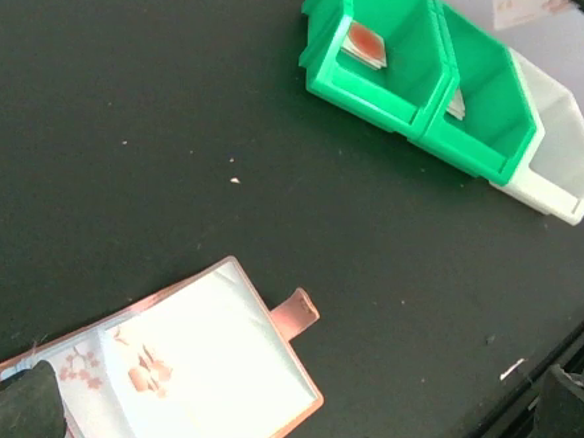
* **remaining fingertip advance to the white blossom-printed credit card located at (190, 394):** 13 cm
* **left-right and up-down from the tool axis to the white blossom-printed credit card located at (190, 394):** 6 cm left, 12 cm down
